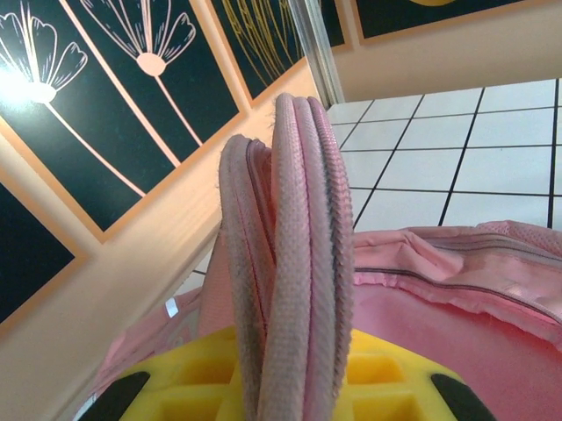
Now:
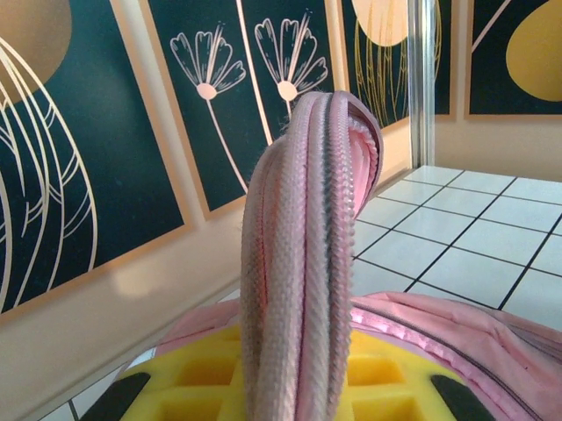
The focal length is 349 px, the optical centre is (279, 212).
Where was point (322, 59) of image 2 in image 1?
[183, 15]
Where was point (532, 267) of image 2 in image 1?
[455, 190]
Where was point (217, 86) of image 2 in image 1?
[53, 82]
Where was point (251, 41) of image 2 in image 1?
[79, 13]
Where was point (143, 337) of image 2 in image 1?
[70, 395]
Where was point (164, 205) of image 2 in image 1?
[38, 245]
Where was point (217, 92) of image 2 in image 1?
[56, 90]
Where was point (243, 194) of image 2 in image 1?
[139, 198]
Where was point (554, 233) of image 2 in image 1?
[468, 147]
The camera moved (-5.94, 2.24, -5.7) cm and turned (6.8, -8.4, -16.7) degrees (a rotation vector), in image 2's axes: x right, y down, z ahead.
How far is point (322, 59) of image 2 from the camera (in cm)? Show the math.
Match in image 1: (183, 15)
Lens distortion: small
Corrected for the turn = (183, 15) rotated by (-6.8, 8.4, 16.7) degrees = (289, 58)
Disparity in x = 289 − 322 = -33 px
Pixels from centre = 289 − 279 = 10 px
Depth = (focal length × move right − pixels from centre × move ahead) ÷ disparity = (349 × (-5.94) − 10 × (-5.7)) ÷ (-33) = (-2073.06 − (-57)) ÷ (-33) = -2016.06 ÷ (-33) = 61.1 cm
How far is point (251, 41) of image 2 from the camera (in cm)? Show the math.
Match in image 1: (79, 13)
Lens distortion: small
Corrected for the turn = (79, 13) rotated by (-6.8, 8.4, 16.7) degrees = (202, 38)
Disparity in x = 202 − 251 = -49 px
Pixels from centre = 202 − 279 = -77 px
Depth = (focal length × move right − pixels from centre × move ahead) ÷ disparity = (349 × (-5.94) − (-77) × (-5.7)) ÷ (-49) = (-2073.06 − 438.9) ÷ (-49) = -2511.96 ÷ (-49) = 51.3 cm
